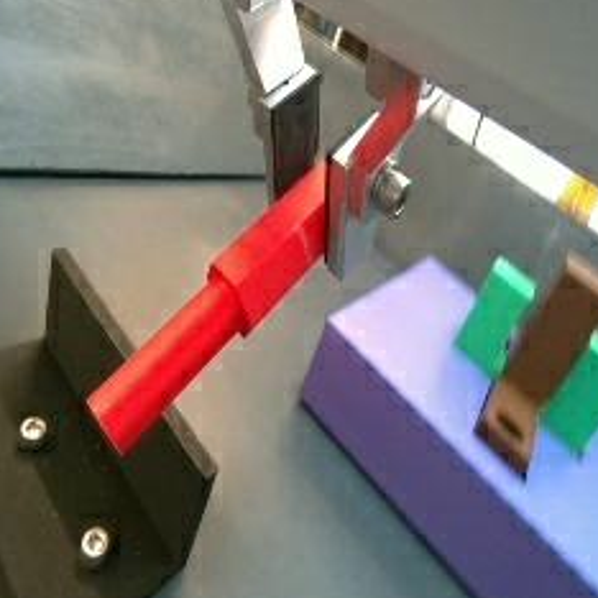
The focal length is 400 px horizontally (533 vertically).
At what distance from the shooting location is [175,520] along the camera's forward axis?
16.0 centimetres

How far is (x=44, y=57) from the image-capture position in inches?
13.04

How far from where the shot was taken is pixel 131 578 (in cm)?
15.3

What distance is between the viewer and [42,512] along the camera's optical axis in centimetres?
15.5

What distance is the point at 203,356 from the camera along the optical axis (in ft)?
0.38

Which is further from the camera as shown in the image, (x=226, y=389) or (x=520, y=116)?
(x=226, y=389)

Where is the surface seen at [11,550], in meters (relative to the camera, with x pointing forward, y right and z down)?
(0.142, -0.105, 0.069)

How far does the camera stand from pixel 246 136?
20.70 inches

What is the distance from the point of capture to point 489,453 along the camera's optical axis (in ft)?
0.75

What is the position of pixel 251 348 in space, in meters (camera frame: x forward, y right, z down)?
(0.293, -0.035, 0.028)

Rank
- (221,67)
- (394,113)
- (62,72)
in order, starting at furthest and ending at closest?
(221,67) > (62,72) > (394,113)

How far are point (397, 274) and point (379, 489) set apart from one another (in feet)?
1.01

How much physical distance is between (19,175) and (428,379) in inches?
12.91

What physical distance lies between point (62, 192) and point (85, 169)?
3.3 centimetres

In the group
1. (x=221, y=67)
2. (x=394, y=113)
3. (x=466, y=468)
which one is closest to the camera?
(x=394, y=113)

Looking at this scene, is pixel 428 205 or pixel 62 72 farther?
pixel 428 205

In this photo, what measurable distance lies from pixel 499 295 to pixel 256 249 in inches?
8.93

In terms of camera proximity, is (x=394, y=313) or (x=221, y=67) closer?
(x=394, y=313)

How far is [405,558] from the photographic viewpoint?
8.87 inches

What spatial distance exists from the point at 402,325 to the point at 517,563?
130 millimetres

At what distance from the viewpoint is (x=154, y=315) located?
0.27m

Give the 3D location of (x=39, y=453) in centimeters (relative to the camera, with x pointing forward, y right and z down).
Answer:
(16.9, -11.2, 5.0)

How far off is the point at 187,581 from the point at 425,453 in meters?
0.14
